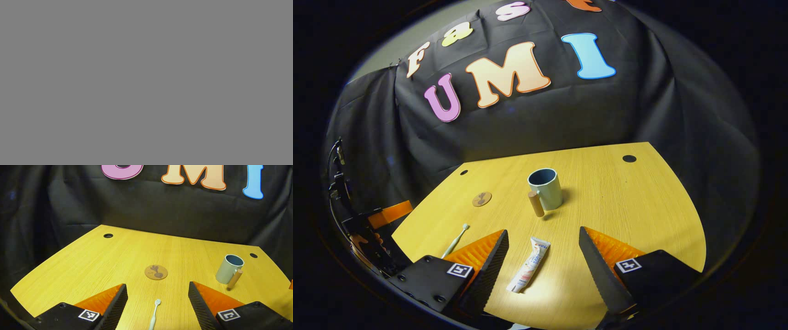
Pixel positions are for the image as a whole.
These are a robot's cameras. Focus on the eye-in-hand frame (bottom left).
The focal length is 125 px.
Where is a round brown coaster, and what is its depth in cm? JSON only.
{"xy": [156, 271], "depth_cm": 41.0}
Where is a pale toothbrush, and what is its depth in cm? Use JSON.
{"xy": [152, 322], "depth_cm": 21.8}
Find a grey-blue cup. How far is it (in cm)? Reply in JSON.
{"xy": [228, 269], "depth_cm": 33.1}
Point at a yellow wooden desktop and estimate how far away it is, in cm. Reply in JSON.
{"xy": [97, 264], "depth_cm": 40.8}
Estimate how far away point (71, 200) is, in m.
0.615
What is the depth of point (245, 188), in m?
0.541
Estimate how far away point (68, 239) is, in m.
0.685
